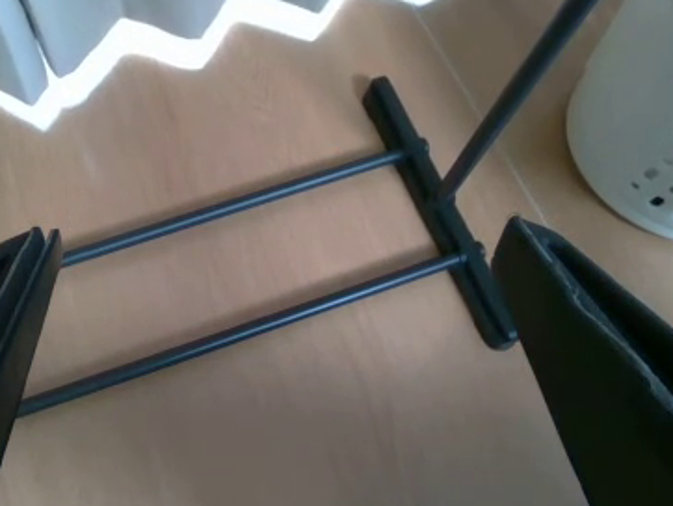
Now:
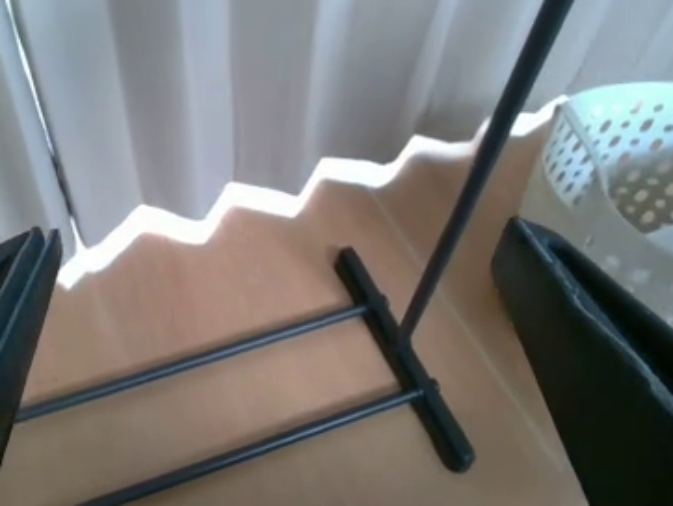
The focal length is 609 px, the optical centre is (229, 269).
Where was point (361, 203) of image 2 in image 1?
[401, 23]
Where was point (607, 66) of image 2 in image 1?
out of view
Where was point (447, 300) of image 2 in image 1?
[498, 145]
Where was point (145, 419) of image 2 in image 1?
[136, 287]
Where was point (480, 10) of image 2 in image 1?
out of view
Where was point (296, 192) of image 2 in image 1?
[318, 8]
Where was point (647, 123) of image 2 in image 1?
out of view
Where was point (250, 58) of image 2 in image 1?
out of view
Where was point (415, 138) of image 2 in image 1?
out of view
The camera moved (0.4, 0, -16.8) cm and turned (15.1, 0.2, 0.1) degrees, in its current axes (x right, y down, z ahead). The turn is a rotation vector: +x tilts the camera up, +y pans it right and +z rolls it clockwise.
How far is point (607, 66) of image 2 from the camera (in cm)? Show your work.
Same point in image 1: out of view, so can't triangulate
Depth ≈ 121.6 cm
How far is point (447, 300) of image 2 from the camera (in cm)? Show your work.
Same point in image 1: (498, 145)
Lens distortion: small
Without the rotation = (498, 145) rotated by (-15.1, -0.2, -0.1) degrees = (491, 307)
Shift in x = 491 - 447 = 44 px
Pixels from centre = 491 - 229 = 262 px
Depth = (focal length × move right - pixels from centre × move ahead) / shift = (609 × 0.4 - 262 × (-16.8)) / 44 = (243.6 - (-4401.6)) / 44 = 4645.2 / 44 = 105.6 cm
